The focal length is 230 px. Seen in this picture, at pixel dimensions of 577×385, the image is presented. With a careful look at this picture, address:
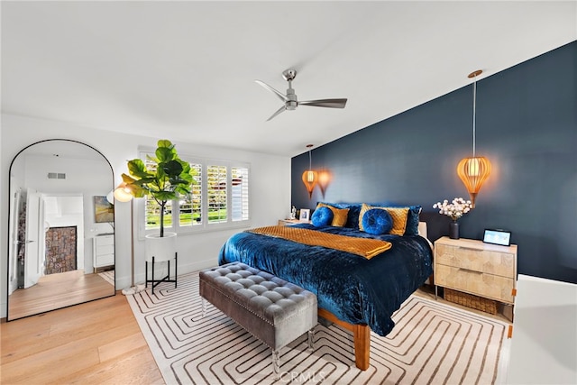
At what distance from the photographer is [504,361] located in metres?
0.76

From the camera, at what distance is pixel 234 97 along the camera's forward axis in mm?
2715

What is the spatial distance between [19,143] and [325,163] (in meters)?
4.60

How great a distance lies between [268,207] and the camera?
5195 millimetres

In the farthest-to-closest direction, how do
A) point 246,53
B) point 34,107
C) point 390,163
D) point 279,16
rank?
point 390,163 → point 34,107 → point 246,53 → point 279,16

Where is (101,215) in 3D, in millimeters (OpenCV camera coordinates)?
(-2498, 313, 3064)

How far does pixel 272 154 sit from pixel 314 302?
3788mm

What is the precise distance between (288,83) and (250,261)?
82.2 inches

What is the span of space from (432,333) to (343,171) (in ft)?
10.0

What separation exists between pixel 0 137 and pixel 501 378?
4461 millimetres

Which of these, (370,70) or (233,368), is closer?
(233,368)

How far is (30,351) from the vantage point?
2012 mm

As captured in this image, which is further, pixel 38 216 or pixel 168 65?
pixel 38 216

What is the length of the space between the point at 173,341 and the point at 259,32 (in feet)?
9.21

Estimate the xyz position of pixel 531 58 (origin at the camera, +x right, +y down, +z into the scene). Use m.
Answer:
(2.89, -1.60, 2.73)

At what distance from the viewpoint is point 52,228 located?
9.00 feet

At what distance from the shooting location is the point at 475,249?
2666 mm

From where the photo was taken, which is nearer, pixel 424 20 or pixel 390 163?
pixel 424 20

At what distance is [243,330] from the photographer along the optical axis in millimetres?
2314

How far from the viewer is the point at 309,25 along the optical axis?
6.02 feet

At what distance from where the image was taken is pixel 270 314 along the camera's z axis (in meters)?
1.72

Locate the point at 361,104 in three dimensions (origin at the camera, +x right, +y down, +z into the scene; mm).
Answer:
(1064, -1279, 3322)

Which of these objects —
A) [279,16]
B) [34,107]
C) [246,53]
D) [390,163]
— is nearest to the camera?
[279,16]
